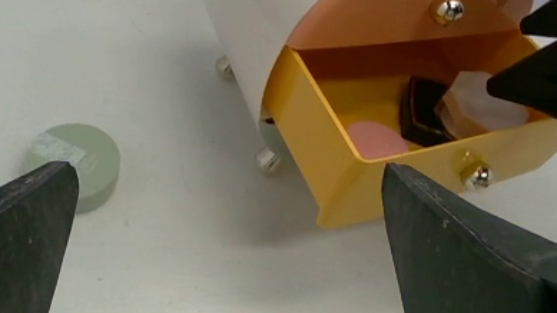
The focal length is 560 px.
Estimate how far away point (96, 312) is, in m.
0.413
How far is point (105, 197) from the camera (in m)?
0.468
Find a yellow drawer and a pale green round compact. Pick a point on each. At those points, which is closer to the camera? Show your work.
Yellow drawer: at (312, 107), depth ≈ 37.3 cm
Pale green round compact: at (83, 146), depth ≈ 47.3 cm
Depths: 37.3 < 47.3
Closer: yellow drawer
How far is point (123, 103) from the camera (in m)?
0.549
